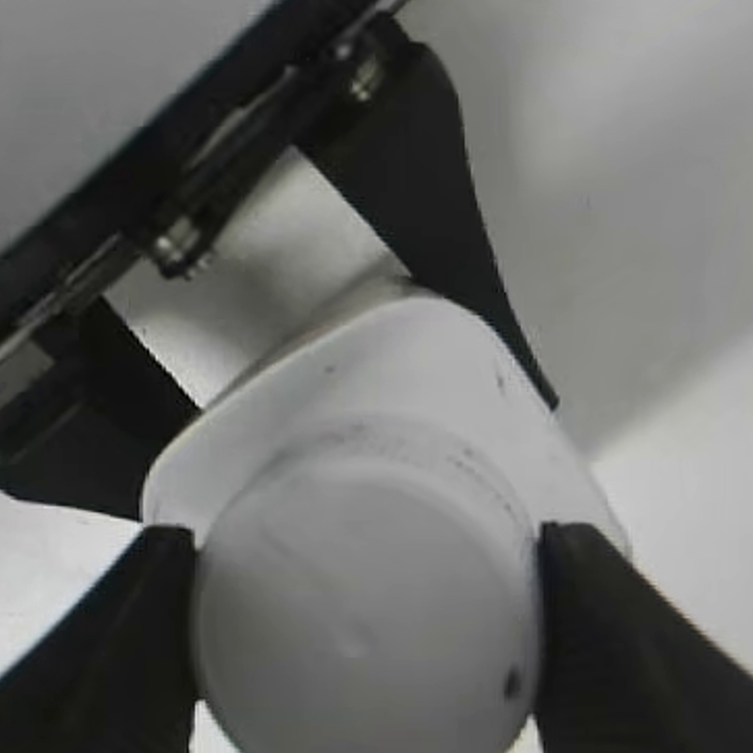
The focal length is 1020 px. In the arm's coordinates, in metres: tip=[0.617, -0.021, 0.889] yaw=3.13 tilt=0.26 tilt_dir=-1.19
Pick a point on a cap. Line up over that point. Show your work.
Cap: pixel (359, 644)
Where the gripper would land: (370, 601)
Gap right in the picture ≈ 0.000 m
Gap up in the picture ≈ 0.003 m
Picture right, in the arm's axes = (cos(yaw), sin(yaw)) = (cos(3.13), sin(3.13)) = (-1.000, 0.012)
Picture up, in the arm's axes = (-sin(yaw), cos(yaw)) = (-0.012, -1.000)
Move = gap right * picture right + gap up * picture up = 0.000 * (-1.000, 0.012) + 0.003 * (-0.012, -1.000) = (0.000, -0.003) m
Target = tip + move = (0.617, -0.021) + (0.000, -0.003) = (0.617, -0.024) m
Distance to move = sqrt(0.000^2 + (-0.003)^2) = 0.003 m
Lined up already (within 0.02 m)? 0.003 < 0.02, so yes
